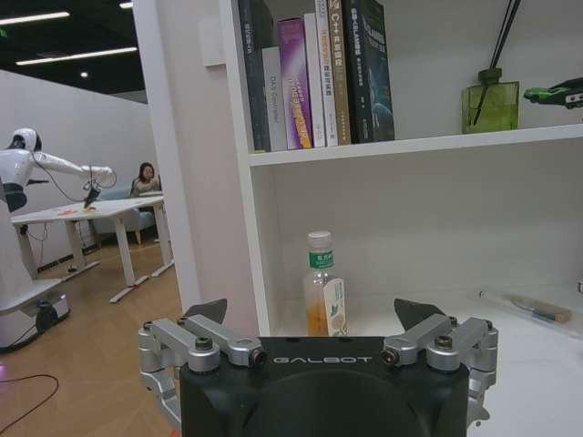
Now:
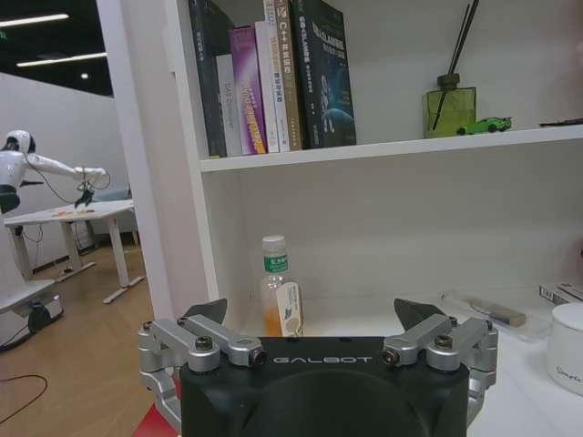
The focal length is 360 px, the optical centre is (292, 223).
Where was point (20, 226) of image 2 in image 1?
[25, 225]
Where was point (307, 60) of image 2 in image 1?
[358, 53]
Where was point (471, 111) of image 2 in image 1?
[512, 106]
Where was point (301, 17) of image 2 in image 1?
[353, 9]
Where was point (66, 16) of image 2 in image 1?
[67, 14]
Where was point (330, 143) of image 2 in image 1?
[377, 137]
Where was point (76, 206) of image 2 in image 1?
[81, 205]
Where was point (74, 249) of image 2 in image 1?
[78, 249]
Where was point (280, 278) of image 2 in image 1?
[325, 274]
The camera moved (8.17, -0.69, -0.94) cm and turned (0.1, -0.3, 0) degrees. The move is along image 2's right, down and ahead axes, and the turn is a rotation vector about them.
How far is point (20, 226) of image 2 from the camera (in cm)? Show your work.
Match in image 1: (25, 225)
Lens distortion: small
Without the rotation = (25, 225) rotated by (-0.1, 0.3, 0) degrees = (28, 226)
Disparity in x = 28 - 20 = 8 px, too small to triangulate
Estimated depth ≈ 323.9 cm
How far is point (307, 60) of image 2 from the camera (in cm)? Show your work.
Match in image 1: (358, 53)
Lens distortion: small
Without the rotation = (358, 53) rotated by (-0.1, 0.3, 0) degrees = (360, 54)
Disparity in x = 360 - 307 = 53 px
Pixels from centre = 360 - 292 = 68 px
Depth = (focal length * move right - pixels from centre * move ahead) / disparity = (360 * 8.17 - 68 * (-0.94)) / 53 = (2941.2 - (-63.92)) / 53 = 3005.12 / 53 = 56.7 cm
